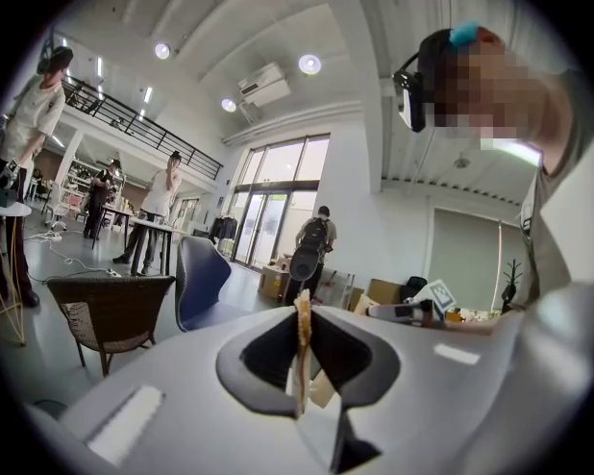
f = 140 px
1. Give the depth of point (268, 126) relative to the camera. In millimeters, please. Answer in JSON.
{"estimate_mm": 4205}
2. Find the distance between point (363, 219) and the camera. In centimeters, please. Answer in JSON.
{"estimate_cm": 265.0}
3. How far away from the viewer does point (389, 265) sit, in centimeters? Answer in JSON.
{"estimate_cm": 229.8}
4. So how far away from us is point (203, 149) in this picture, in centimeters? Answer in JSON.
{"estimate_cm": 459.5}
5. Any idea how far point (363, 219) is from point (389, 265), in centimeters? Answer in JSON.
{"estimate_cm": 99.0}
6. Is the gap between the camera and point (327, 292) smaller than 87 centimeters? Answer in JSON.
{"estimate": false}
